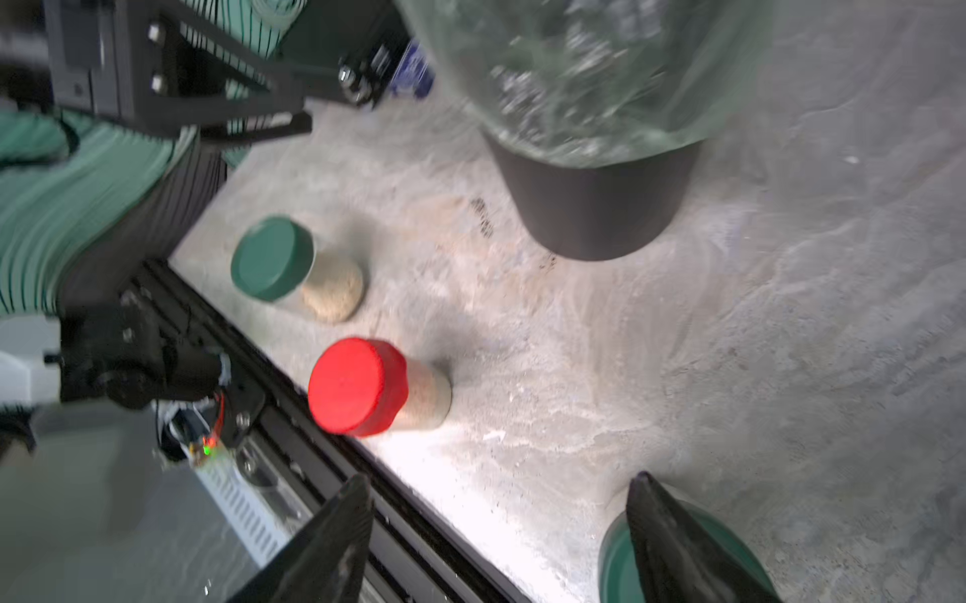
<question>Say right or left: where are the gripper jaws relative to the red lid near column 357, row 382 in the photo? Return JSON.</question>
<answer>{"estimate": "right"}</answer>
<question>The red lid near column 357, row 382 won't move. To reach it, does the dark green lid near column 273, row 256 go up or down in the image? Return JSON.</question>
<answer>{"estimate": "down"}</answer>
<question>In the camera image, which side of the dark green lid near column 273, row 256 is the hand on: right or left? Return JSON.</question>
<answer>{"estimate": "right"}</answer>
